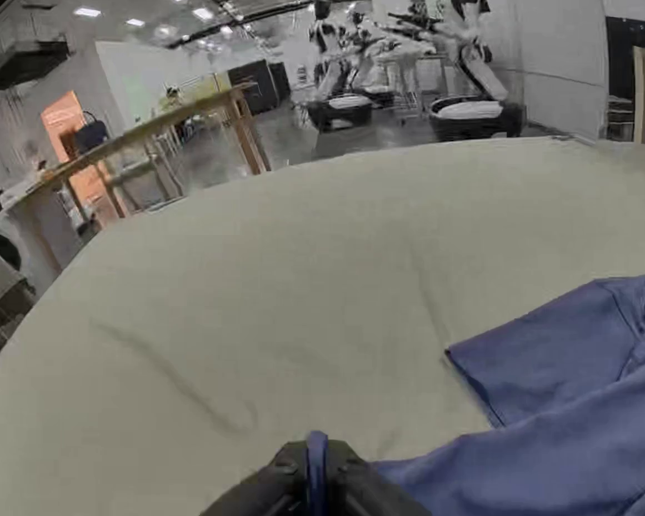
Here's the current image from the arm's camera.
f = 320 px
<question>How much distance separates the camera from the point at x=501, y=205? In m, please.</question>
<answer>Roughly 0.470 meters</answer>
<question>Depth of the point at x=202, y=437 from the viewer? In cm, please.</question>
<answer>Roughly 23.0 centimeters</answer>
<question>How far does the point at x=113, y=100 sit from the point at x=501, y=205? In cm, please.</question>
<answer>Roughly 710.4 centimeters</answer>
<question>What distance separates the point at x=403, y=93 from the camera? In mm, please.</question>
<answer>Roughly 3918 millimeters</answer>
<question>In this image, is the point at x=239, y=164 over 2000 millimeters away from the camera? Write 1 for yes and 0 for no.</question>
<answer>1</answer>
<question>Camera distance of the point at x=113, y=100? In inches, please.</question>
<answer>Roughly 197.3 inches</answer>
